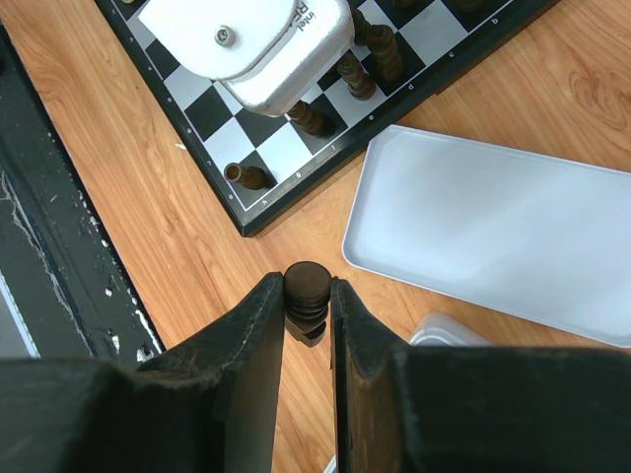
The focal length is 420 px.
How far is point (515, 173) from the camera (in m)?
0.270
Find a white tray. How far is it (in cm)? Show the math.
Position in the image: (538, 236)
Edge pixels: (491, 307), (537, 153)
Size in the image = √((537 - 491)² + (307 - 153)²) = 161 px
True size ≈ 10.2 cm
Depth = focal length · true size / size in the image = 420 · 10.2 / 161 = 26.6 cm
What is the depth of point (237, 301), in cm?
33.1
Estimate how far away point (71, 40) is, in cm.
38.2
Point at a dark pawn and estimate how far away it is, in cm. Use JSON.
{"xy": [358, 79], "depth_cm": 25.6}
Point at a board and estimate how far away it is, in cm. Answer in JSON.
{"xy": [449, 38], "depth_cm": 26.9}
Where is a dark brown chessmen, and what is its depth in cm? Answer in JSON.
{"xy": [248, 176], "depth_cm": 29.0}
